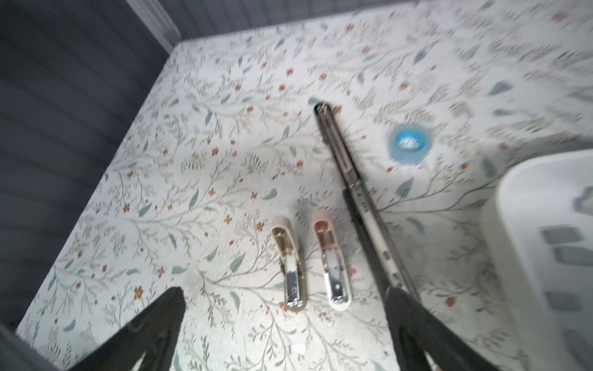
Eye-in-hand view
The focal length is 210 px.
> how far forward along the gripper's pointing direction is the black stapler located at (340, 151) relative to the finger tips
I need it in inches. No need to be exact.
8
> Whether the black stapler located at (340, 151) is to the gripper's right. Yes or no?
yes
